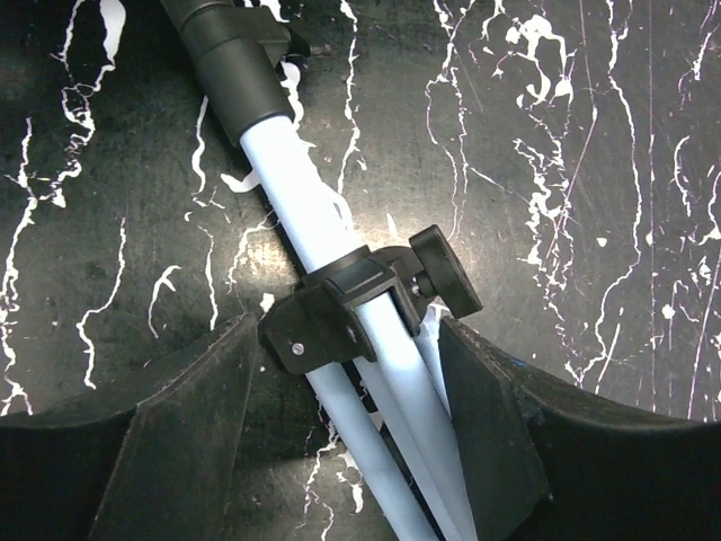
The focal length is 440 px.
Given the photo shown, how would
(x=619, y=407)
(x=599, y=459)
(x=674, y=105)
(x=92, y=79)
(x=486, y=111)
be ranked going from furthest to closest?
(x=674, y=105) > (x=486, y=111) > (x=92, y=79) > (x=619, y=407) > (x=599, y=459)

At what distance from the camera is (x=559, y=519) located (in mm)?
70

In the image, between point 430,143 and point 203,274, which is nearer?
point 203,274

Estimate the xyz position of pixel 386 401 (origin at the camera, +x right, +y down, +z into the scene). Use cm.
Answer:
(1.2, 4.4, 15.1)

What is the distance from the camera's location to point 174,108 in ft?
0.556

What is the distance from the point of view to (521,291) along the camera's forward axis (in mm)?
195

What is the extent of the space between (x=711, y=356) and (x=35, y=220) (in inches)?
11.89

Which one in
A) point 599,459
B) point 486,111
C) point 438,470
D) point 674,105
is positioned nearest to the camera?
point 599,459

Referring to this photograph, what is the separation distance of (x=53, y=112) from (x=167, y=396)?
138 millimetres

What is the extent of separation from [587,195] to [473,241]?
2.46 inches

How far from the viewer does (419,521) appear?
168 mm

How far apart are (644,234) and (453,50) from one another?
4.96 inches

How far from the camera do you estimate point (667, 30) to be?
8.61 inches

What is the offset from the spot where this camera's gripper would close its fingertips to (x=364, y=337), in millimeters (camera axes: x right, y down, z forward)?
(6, 1, -13)

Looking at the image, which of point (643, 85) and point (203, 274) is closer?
point (203, 274)

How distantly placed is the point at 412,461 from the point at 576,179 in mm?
146

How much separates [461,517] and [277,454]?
0.071m

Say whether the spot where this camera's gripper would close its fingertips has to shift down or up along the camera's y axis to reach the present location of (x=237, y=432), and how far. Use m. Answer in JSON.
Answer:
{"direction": "down", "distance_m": 0.029}

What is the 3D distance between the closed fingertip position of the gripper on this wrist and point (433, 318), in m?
0.038

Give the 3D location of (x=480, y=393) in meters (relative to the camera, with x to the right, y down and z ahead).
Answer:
(0.031, 0.029, 0.105)

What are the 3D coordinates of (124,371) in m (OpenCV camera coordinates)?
(-0.084, 0.036, 0.161)

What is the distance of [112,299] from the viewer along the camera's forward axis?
16.2 cm

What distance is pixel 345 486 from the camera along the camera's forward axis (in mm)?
175

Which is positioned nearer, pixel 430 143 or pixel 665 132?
pixel 430 143

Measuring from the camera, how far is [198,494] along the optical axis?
0.096 m

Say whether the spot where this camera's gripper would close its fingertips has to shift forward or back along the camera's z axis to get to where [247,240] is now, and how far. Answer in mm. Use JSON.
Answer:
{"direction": "forward", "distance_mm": 23}

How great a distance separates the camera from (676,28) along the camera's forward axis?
0.220 metres
